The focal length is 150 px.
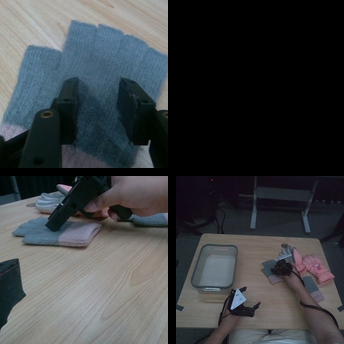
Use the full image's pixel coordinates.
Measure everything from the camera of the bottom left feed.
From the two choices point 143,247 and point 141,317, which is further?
point 143,247

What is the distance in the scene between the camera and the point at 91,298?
0.16 meters

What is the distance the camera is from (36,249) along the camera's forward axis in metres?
0.25

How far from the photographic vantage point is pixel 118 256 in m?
0.23

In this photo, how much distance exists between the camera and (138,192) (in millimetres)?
231

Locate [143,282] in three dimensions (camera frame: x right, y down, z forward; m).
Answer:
(0.071, 0.027, 0.182)

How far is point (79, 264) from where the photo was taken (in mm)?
213

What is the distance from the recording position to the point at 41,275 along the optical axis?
19.5cm

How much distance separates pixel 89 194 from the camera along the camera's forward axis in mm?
239

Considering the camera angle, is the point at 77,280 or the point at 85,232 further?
the point at 85,232

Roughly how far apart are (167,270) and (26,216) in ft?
1.09

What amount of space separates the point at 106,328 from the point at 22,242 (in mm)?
205

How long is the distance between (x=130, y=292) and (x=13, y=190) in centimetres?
177.1

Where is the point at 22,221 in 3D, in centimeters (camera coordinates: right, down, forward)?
(-14.6, -9.1, 35.1)

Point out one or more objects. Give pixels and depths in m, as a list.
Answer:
- matching grey-and-pink glove (159, 219): 0.307 m
- white glove (49, 202): 0.382 m
- pink cuff (55, 233): 0.267 m

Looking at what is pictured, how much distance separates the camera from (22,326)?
0.14 metres

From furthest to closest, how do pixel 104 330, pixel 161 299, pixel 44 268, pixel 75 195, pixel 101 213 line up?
1. pixel 101 213
2. pixel 75 195
3. pixel 44 268
4. pixel 161 299
5. pixel 104 330

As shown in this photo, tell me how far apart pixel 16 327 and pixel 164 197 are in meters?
0.26
